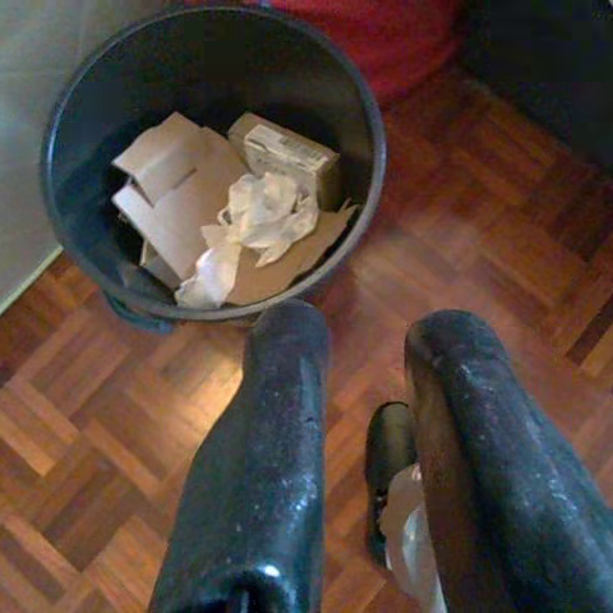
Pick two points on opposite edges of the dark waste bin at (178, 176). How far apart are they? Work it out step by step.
Actual size ≈ 28.7 cm
Edge pixels: (55, 231), (369, 92)
Size in the image = √((369 − 55)² + (231 − 92)²) = 343 px
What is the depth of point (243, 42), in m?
0.500
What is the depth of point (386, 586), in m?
0.620
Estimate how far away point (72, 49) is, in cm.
52.0
